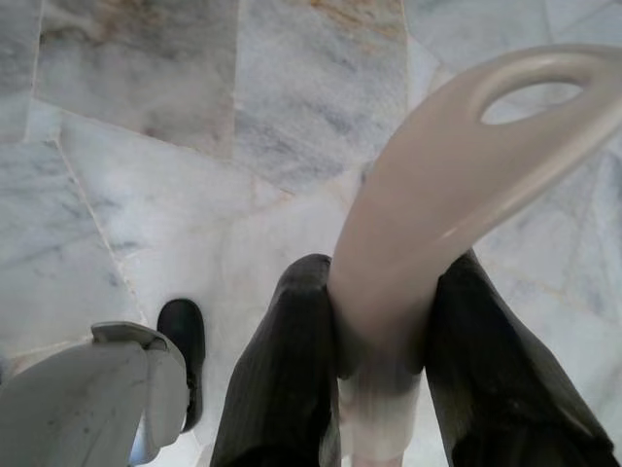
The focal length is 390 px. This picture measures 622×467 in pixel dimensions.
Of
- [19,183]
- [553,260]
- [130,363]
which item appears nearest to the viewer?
[130,363]

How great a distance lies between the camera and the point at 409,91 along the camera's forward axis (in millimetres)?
751

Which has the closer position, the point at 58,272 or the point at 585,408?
the point at 585,408

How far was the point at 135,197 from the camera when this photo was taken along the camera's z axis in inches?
25.41

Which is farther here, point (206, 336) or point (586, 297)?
point (586, 297)

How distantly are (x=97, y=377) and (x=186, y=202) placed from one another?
45.8 centimetres

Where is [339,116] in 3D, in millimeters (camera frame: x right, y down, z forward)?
(56, -211, 718)

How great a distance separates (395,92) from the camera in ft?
2.443

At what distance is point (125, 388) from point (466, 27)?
0.872 metres

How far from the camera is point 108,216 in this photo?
63.7cm

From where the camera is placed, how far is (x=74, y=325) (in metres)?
0.630

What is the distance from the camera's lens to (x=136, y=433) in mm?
291

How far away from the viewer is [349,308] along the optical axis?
0.070 metres

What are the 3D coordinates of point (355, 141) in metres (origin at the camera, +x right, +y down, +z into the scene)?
(0.084, -0.165, 0.719)

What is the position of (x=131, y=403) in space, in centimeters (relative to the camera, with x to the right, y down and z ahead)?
(-11.5, 11.1, 25.5)

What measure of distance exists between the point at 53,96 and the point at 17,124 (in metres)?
0.070

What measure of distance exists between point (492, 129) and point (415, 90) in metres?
0.755

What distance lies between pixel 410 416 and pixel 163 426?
0.288 metres

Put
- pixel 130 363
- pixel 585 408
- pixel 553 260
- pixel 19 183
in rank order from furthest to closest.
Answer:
pixel 553 260
pixel 19 183
pixel 130 363
pixel 585 408

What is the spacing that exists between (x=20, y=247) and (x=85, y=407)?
0.543 meters

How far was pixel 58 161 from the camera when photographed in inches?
25.01

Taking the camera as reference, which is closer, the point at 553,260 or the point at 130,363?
the point at 130,363

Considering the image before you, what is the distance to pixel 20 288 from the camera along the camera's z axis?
2.024 ft
